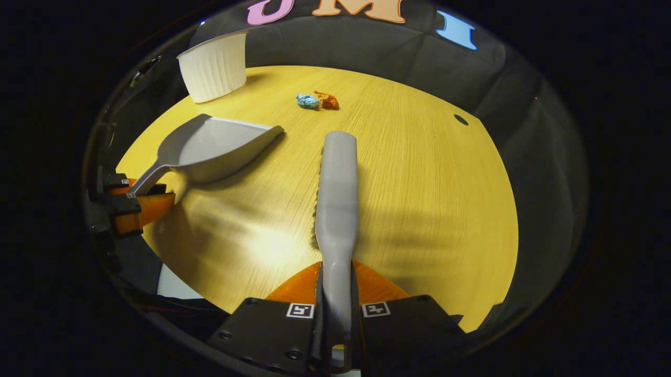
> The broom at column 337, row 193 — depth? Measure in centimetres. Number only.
13.1
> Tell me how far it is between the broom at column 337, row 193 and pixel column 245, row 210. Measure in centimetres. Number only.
11.6
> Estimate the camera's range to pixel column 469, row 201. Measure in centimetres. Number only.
20.9
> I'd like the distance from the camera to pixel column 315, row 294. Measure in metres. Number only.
0.085
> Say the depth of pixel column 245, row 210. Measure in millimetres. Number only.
173
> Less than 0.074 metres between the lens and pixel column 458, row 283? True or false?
false
